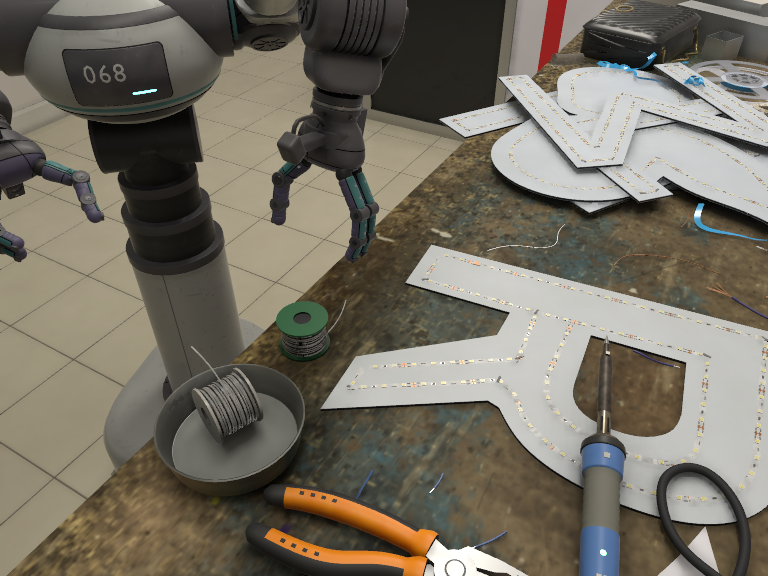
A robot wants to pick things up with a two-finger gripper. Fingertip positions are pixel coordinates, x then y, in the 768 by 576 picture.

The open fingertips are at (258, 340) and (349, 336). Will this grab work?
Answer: Yes

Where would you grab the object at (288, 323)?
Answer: [[267, 342], [340, 333]]

